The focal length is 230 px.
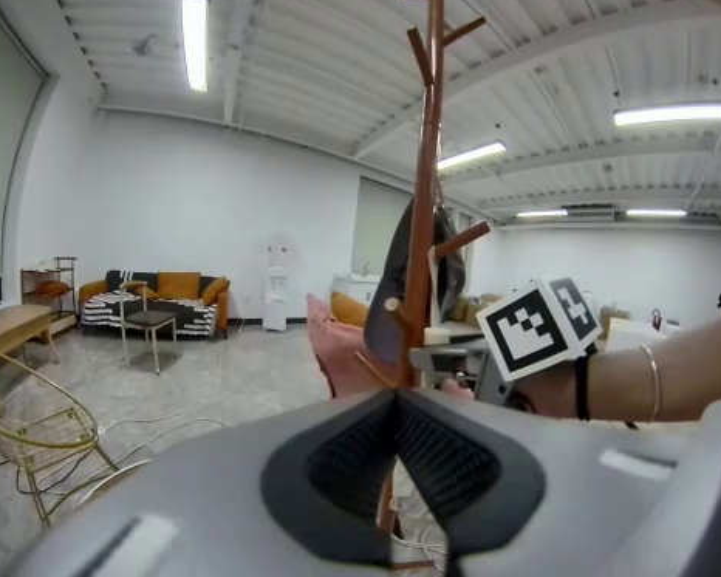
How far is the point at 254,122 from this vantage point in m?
2.596

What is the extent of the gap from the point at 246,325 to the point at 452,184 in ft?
13.257

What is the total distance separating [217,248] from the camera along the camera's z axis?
2.794 meters

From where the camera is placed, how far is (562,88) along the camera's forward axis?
4.075ft

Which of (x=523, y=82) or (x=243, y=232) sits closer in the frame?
(x=523, y=82)

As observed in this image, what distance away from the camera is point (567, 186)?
2985 mm

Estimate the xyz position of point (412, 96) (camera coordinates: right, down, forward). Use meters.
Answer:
(0.506, -2.052, 1.999)

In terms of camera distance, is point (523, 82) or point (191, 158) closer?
point (523, 82)

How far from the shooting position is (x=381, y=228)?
3.959m

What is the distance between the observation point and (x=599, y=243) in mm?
3154

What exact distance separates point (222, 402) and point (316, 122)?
332.0cm

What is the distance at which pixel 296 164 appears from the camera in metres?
3.099

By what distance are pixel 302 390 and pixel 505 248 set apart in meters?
5.129

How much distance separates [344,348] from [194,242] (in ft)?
9.846

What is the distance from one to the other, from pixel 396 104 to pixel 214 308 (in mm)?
3079

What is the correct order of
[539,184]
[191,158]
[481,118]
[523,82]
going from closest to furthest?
[523,82], [481,118], [191,158], [539,184]

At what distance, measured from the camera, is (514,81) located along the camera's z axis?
139.5cm

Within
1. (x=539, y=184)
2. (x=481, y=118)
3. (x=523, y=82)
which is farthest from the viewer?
(x=539, y=184)

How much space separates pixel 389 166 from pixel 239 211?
2462 mm

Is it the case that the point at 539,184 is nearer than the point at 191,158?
No

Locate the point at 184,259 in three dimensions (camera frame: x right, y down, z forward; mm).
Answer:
(-2223, -345, 2616)

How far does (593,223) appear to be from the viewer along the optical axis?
3170mm

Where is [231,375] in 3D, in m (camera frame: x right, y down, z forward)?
(-1.090, 0.727, 1.809)
